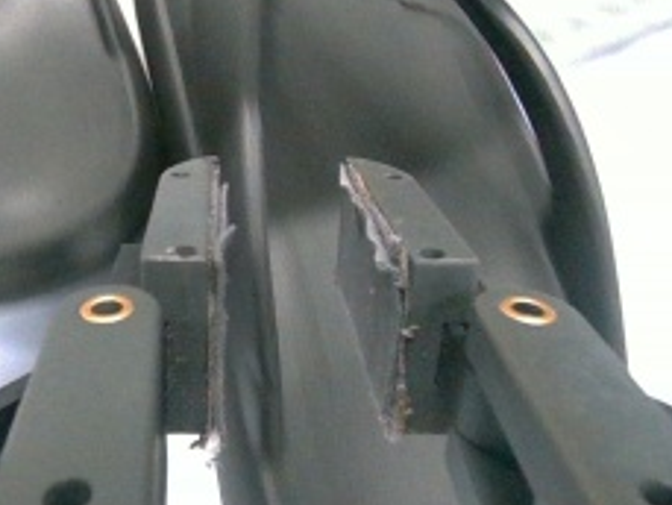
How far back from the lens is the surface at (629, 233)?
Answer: 21.9 centimetres
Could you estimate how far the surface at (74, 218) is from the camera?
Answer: 14.6 centimetres
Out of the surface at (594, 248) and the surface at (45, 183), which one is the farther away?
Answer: the surface at (594, 248)
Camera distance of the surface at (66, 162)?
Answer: 15.3 centimetres
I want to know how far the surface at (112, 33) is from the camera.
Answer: 18.1 centimetres
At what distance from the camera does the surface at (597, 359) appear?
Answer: 7.4 centimetres
